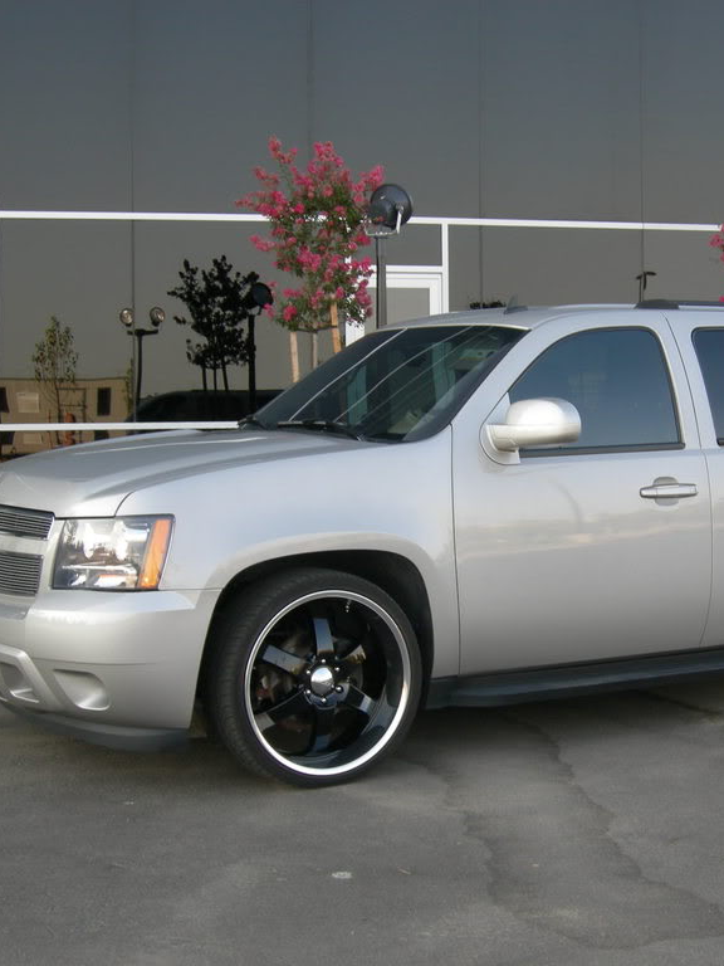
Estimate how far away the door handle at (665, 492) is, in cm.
649.9
